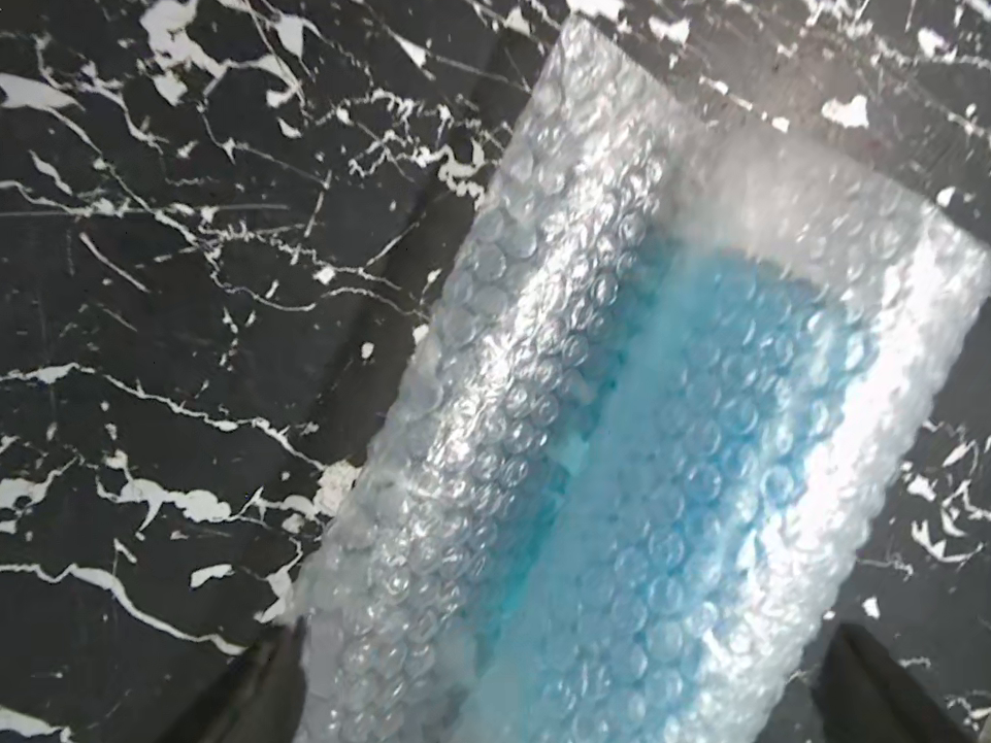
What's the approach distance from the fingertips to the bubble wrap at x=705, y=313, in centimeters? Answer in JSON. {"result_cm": 11.3}
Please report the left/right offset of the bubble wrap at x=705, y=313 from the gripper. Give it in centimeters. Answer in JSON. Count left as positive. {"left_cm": -4.0}
